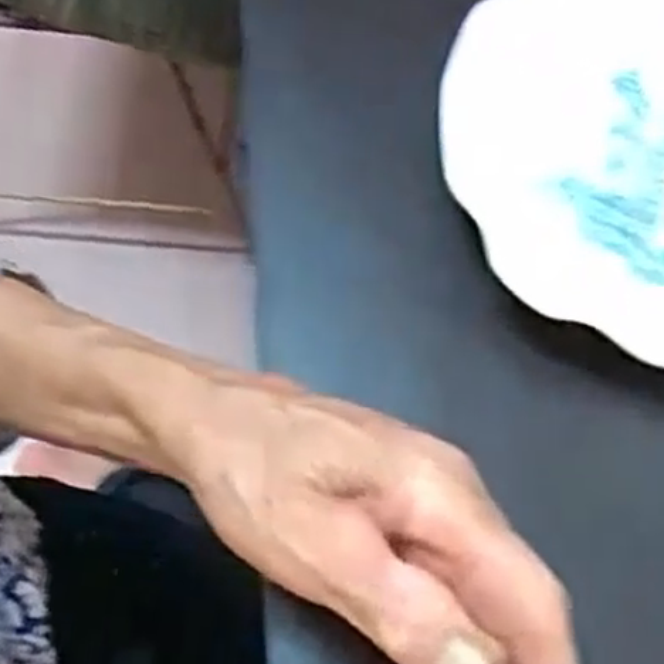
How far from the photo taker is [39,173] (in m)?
1.032

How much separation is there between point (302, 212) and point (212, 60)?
209 mm

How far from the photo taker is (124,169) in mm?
1015

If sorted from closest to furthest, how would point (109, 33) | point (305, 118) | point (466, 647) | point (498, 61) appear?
point (466, 647), point (498, 61), point (109, 33), point (305, 118)

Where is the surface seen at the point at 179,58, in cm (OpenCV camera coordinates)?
(-13.7, -24.6, 87.2)

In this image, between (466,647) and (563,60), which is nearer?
(466,647)

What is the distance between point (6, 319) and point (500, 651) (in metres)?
0.190

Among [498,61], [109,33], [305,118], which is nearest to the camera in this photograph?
[498,61]

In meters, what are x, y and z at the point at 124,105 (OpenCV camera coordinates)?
(-0.201, -0.220, 0.941)

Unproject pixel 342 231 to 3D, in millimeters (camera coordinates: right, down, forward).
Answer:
(11, -105, 1015)

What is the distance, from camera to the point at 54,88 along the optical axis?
0.938m

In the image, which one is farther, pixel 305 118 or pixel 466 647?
pixel 305 118

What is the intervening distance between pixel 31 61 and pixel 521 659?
31.74 inches

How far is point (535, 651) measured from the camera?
10.21 inches

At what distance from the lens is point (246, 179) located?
100.7cm

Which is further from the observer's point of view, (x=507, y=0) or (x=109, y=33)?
(x=109, y=33)

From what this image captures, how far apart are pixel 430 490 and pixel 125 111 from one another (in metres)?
0.768

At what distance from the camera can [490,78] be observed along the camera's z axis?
1.229ft

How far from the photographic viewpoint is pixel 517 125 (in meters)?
0.377

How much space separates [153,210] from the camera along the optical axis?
3.465ft

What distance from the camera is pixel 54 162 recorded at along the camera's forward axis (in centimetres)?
101.9

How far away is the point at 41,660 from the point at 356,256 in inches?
25.47

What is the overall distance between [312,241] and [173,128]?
0.190 metres
